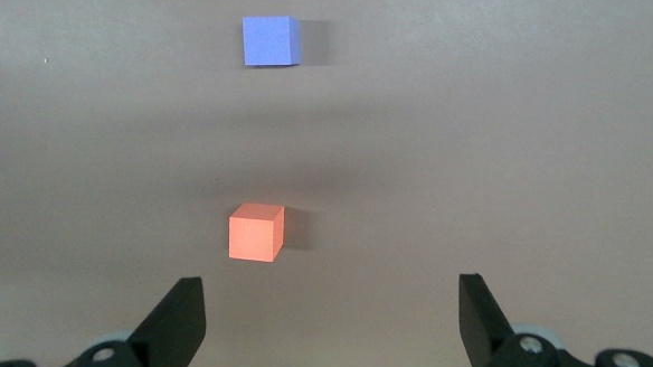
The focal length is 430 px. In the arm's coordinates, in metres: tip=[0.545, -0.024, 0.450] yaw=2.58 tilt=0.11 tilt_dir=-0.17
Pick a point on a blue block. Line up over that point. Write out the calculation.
Blue block: at (272, 38)
Spot straight below the gripper: (381, 117)
Error right in the picture ~ -0.132 m
Error up in the picture ~ 0.108 m
Picture right, in the arm's axes = (cos(yaw), sin(yaw)) = (cos(2.58), sin(2.58)) = (-0.846, 0.533)
Picture up, in the arm's axes = (-sin(yaw), cos(yaw)) = (-0.533, -0.846)
Move = error right * picture right + error up * picture up = -0.132 * (-0.846, 0.533) + 0.108 * (-0.533, -0.846) = (0.054, -0.162) m
New position = tip + move = (0.545, -0.024) + (0.054, -0.162) = (0.599, -0.186) m
Distance to move = sqrt(0.054**2 + (-0.162)**2) = 0.171 m
Already lined up (within 0.02 m)? 0.171 >= 0.02, so no
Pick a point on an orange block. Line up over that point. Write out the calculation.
Orange block: at (254, 224)
Spot straight below the gripper: (381, 117)
Error right in the picture ~ -0.171 m
Error up in the picture ~ -0.138 m
Picture right, in the arm's axes = (cos(yaw), sin(yaw)) = (cos(2.58), sin(2.58)) = (-0.846, 0.533)
Picture up, in the arm's axes = (-sin(yaw), cos(yaw)) = (-0.533, -0.846)
Move = error right * picture right + error up * picture up = -0.171 * (-0.846, 0.533) + (-0.138) * (-0.533, -0.846) = (0.218, 0.026) m
New position = tip + move = (0.545, -0.024) + (0.218, 0.026) = (0.763, 0.002) m
Distance to move = sqrt(0.218**2 + 0.026**2) = 0.220 m
Already lined up (within 0.02 m)? 0.220 >= 0.02, so no
